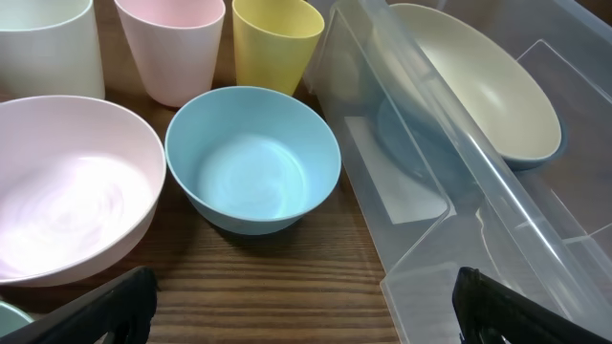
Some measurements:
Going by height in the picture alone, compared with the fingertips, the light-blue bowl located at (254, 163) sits higher.
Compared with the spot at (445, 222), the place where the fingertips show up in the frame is lower.
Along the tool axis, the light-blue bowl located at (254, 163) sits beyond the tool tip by 165 mm.
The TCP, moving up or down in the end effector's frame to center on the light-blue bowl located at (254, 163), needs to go 35 mm down.
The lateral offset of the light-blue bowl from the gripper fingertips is 43 mm to the left.
